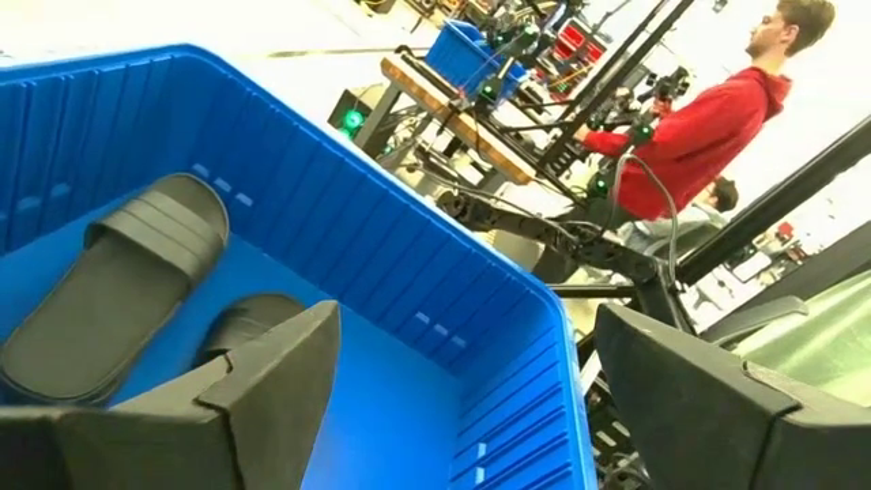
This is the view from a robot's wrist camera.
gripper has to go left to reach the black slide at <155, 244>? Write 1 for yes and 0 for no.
1
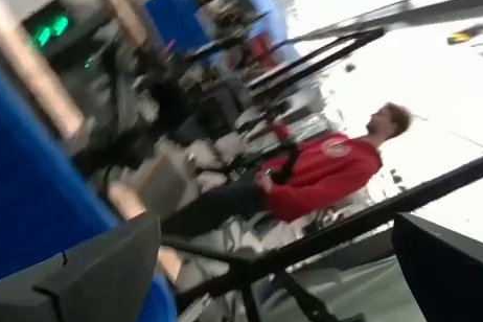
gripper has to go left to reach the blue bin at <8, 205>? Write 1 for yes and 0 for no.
1
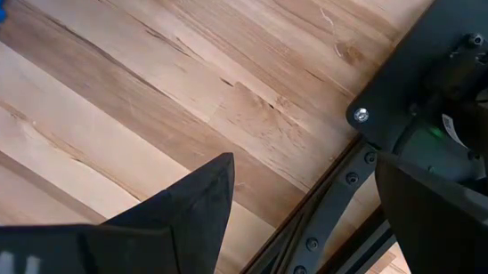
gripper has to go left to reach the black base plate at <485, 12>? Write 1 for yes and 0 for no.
0
